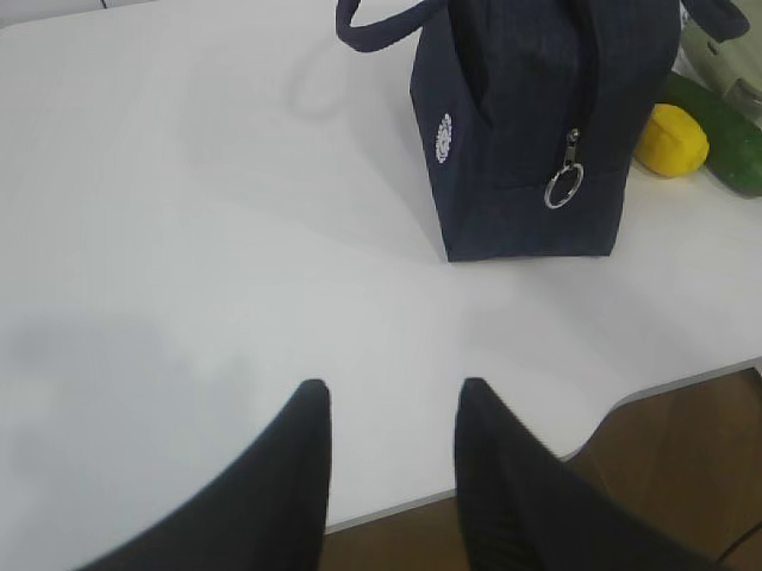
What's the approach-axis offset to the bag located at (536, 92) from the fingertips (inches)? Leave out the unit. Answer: 8.7
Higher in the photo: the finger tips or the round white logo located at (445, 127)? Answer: the round white logo located at (445, 127)
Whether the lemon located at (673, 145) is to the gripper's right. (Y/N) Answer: Y
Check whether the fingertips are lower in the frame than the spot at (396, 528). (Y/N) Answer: N
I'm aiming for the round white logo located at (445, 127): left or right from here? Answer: right
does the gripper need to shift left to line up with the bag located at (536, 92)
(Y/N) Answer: N
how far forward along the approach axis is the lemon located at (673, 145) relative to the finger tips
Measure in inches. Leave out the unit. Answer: 14.3
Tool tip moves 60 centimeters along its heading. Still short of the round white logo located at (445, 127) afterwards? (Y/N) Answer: N
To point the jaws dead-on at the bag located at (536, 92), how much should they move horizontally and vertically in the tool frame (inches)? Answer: right: 3.0; up: 2.0
